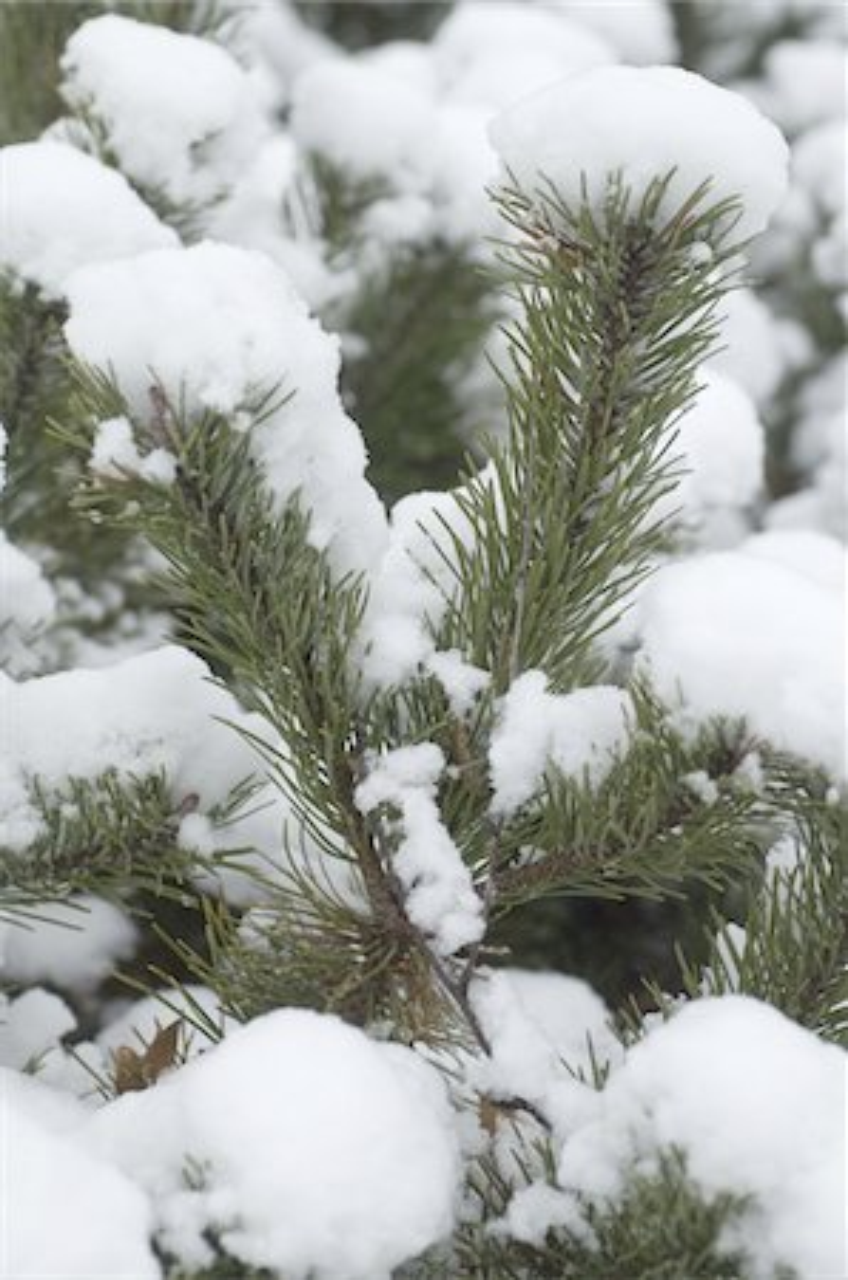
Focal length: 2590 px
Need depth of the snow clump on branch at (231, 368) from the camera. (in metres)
0.796 metres
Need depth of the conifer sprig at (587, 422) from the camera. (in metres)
0.862 metres
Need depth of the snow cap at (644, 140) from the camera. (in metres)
0.817 metres
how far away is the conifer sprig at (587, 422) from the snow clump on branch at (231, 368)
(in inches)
5.2 inches
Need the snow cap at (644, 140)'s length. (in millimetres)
94 millimetres
